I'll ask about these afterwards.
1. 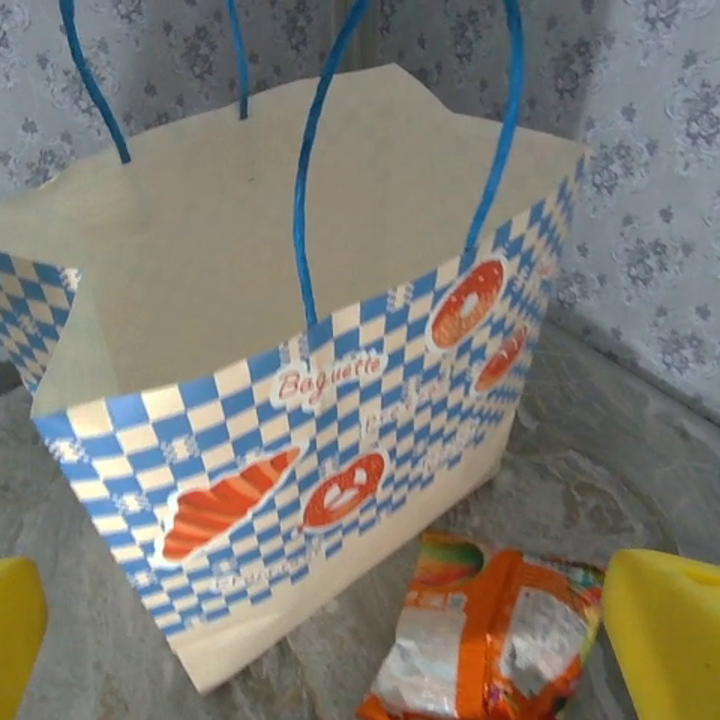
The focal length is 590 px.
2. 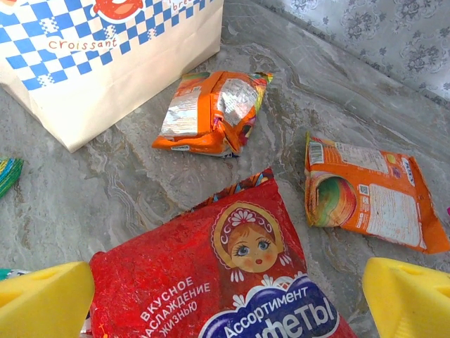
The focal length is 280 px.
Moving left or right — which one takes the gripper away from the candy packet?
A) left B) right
A
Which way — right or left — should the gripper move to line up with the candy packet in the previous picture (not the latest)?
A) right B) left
A
